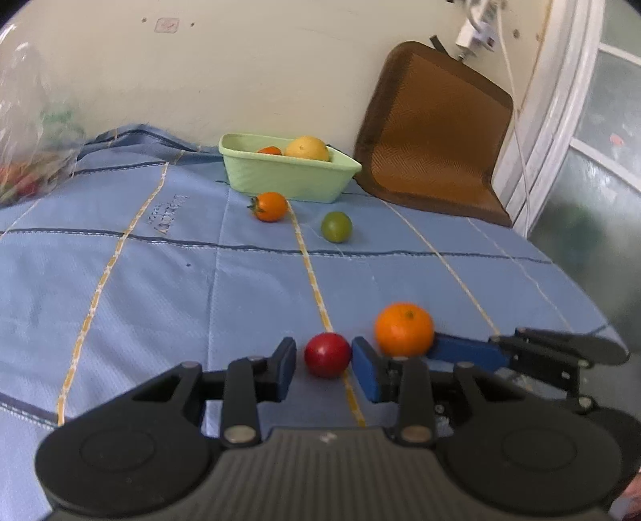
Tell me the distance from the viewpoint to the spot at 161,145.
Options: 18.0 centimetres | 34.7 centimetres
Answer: 34.7 centimetres
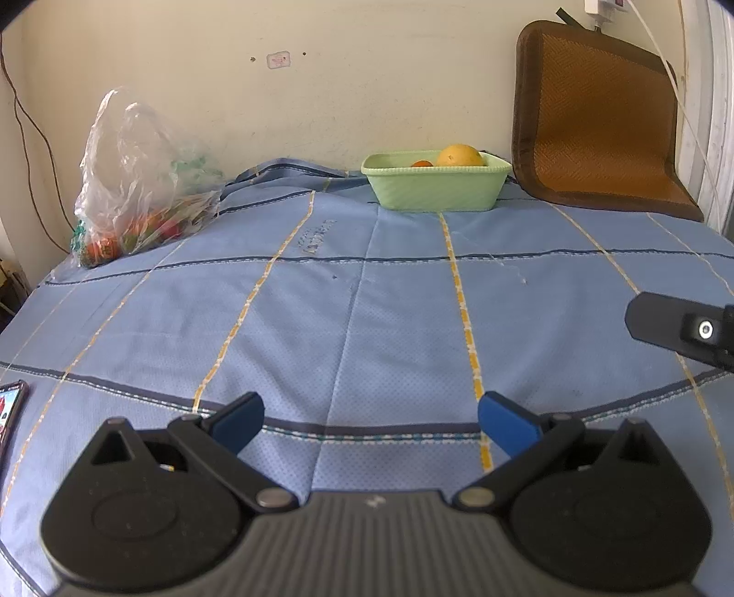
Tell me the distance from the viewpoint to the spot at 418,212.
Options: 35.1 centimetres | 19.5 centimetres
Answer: 35.1 centimetres
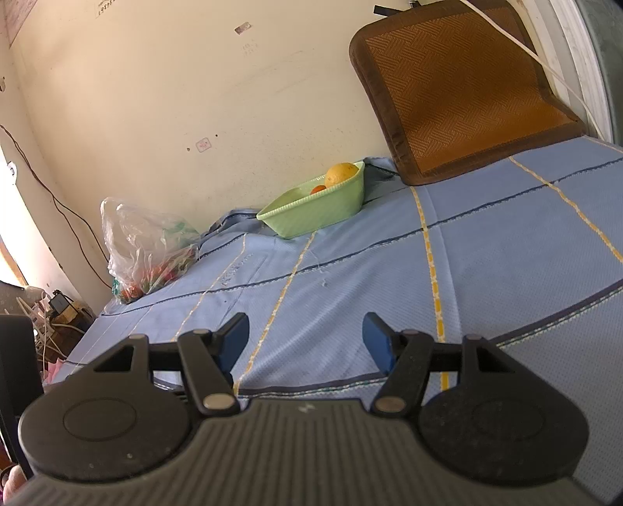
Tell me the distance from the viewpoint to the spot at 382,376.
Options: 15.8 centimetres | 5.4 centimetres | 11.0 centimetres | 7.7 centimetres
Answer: 15.8 centimetres
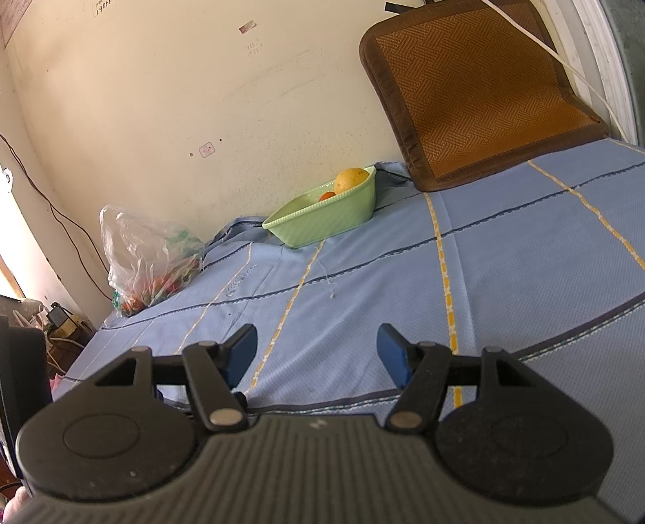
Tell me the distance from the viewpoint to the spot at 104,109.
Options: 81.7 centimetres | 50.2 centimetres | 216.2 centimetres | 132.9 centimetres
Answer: 50.2 centimetres
